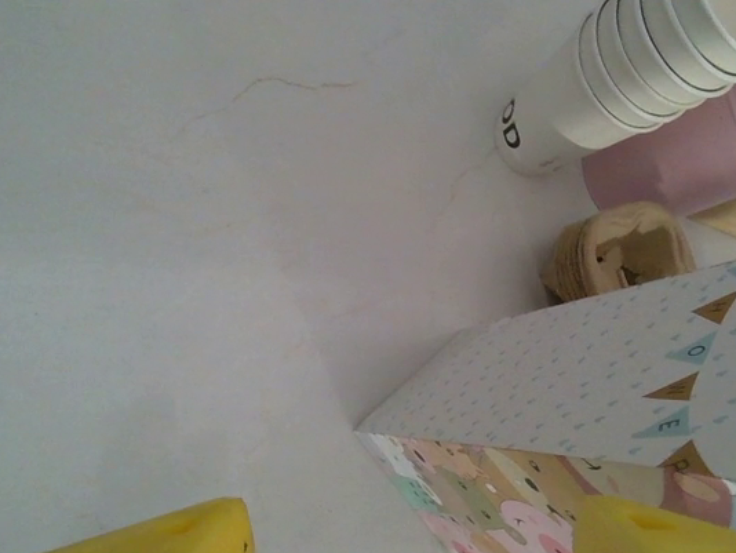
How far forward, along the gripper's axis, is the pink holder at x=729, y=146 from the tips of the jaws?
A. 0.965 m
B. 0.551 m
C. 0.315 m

C. 0.315 m

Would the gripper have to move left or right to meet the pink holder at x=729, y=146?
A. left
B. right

B. right

